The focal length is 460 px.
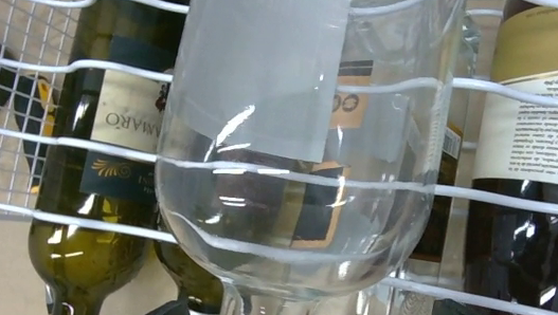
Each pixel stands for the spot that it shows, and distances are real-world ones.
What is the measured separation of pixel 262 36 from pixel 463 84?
83 mm

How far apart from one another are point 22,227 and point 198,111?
34.0cm

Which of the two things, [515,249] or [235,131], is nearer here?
[235,131]

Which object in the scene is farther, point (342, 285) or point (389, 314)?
point (389, 314)

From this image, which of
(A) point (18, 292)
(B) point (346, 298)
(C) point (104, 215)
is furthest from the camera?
(A) point (18, 292)

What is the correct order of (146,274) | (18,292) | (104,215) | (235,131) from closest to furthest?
(235,131) → (104,215) → (146,274) → (18,292)

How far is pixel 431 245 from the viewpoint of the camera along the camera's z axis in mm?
228

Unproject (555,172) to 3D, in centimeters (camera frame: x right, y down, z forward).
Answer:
(11.8, 0.6, 18.6)

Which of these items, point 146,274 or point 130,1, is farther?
point 146,274

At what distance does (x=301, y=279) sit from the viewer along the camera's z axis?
0.447 feet

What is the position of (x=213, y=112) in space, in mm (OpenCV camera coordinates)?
(-19, -13, 140)

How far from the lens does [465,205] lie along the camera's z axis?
241mm

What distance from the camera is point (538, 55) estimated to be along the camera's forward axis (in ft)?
0.662

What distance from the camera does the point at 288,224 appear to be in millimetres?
135

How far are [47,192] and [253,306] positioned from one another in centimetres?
20.8

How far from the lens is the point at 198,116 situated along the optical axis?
0.142 meters

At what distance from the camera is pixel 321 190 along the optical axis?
0.135 meters

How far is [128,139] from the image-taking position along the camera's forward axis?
0.296 m

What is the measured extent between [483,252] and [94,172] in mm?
227

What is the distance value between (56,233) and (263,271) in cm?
20.3

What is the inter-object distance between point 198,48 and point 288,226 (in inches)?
2.38

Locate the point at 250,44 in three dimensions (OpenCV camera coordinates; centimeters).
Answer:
(-0.8, -3.3, 14.0)

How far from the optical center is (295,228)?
13.5cm
